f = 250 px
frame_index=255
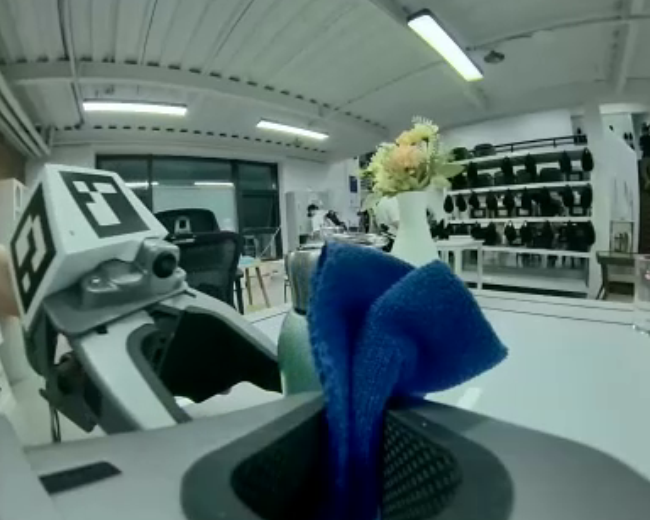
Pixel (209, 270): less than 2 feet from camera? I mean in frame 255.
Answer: Nope
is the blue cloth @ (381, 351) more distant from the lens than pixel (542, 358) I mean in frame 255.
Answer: Nope
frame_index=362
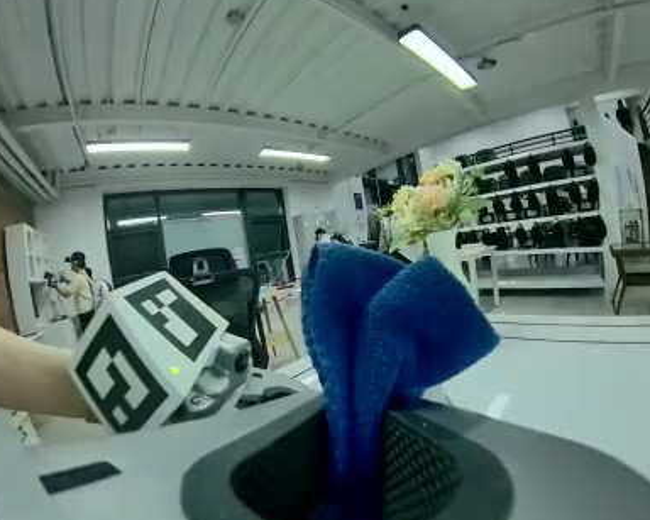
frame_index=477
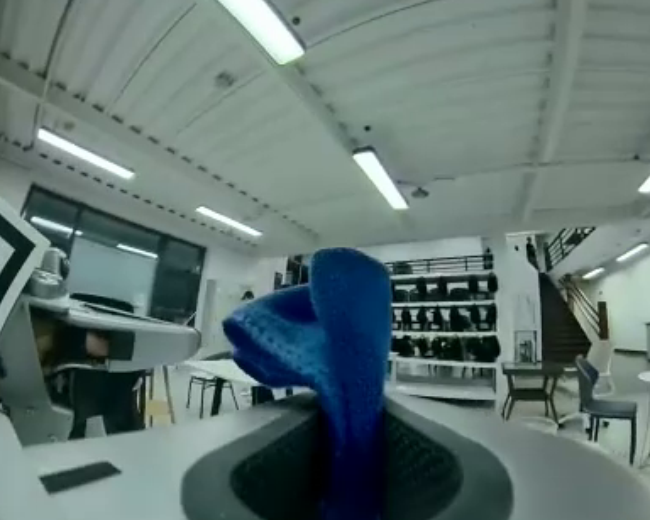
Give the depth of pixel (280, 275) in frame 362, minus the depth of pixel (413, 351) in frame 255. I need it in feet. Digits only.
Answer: 14.8
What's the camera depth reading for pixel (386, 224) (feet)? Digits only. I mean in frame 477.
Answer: 13.2
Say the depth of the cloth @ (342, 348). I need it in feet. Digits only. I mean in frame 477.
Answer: 0.3
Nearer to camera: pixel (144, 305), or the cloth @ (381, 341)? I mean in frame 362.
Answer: cloth @ (381, 341)
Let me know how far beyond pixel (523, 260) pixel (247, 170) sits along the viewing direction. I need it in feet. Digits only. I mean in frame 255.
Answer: 4.5
